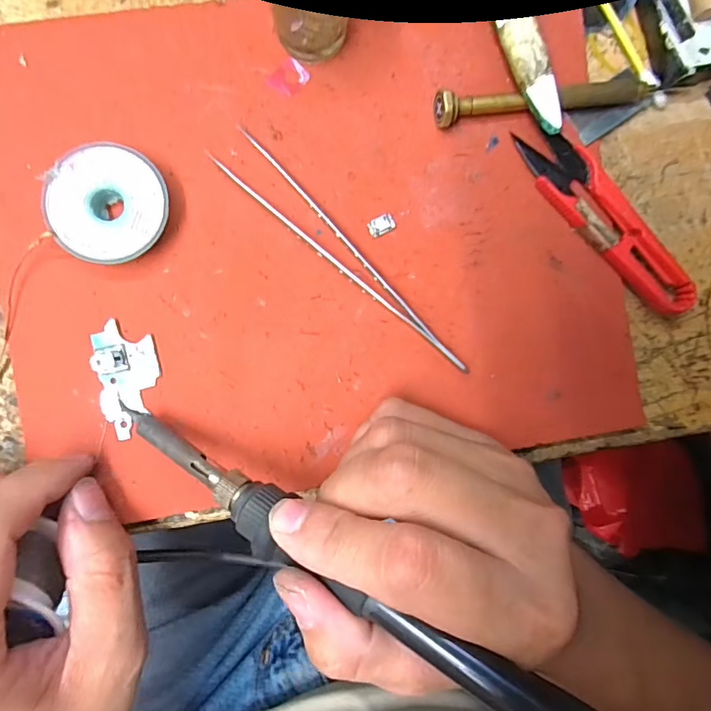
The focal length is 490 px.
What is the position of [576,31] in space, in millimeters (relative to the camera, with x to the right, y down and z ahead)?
(94, -138, 209)

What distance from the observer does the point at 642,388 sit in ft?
0.721

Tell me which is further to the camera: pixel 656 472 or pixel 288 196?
pixel 656 472

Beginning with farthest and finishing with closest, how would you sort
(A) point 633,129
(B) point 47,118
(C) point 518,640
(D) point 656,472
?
1. (D) point 656,472
2. (A) point 633,129
3. (B) point 47,118
4. (C) point 518,640

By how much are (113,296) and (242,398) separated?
0.214 feet

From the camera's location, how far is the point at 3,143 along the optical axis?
19.4 cm

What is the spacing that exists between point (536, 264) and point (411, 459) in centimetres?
11.3

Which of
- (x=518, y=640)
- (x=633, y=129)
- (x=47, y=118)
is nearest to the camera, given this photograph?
(x=518, y=640)

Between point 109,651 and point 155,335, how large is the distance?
0.114 m

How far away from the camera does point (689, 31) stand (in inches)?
8.50

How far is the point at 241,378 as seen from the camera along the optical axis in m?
0.202

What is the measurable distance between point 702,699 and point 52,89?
38.4 cm

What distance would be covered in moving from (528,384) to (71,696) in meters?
0.202

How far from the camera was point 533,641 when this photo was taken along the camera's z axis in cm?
13.4

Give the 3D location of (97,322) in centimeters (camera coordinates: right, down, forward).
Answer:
(-10.3, -1.3, 19.6)

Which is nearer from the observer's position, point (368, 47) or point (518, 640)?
point (518, 640)

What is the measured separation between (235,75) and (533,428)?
19.2 cm

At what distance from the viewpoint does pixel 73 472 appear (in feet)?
0.594

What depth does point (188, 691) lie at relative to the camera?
1.044 feet

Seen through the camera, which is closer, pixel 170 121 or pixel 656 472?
pixel 170 121

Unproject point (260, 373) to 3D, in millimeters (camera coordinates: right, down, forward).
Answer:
(-39, 8, 203)

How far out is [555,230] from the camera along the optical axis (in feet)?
0.692

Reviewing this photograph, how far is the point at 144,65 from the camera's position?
198mm
